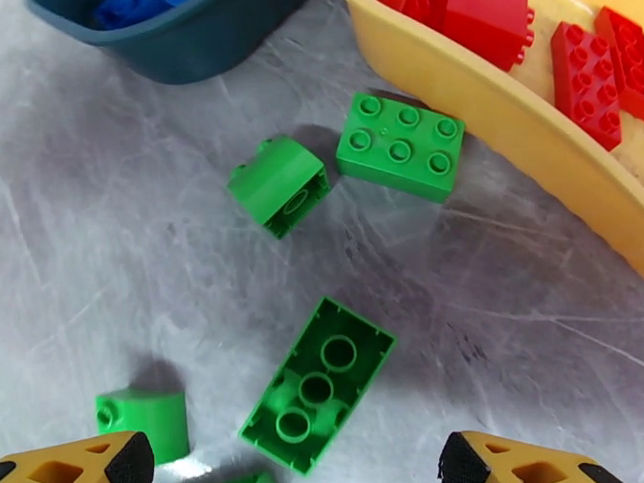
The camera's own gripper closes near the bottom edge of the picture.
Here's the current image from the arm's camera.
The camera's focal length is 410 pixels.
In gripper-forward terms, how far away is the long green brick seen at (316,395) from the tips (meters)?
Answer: Roughly 0.047 m
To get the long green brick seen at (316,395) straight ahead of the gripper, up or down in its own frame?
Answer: Down
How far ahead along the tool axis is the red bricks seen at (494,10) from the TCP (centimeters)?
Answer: Roughly 11.1 cm
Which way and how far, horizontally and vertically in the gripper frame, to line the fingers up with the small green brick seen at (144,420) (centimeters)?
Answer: Left 6.4 cm, down 4.4 cm
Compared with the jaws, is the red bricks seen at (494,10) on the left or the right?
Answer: Right
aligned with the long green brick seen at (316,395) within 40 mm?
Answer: Yes
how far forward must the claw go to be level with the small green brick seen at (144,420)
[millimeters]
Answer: Roughly 45 mm
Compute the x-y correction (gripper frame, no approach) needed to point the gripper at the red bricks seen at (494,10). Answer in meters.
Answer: Right 0.086 m, up 0.120 m
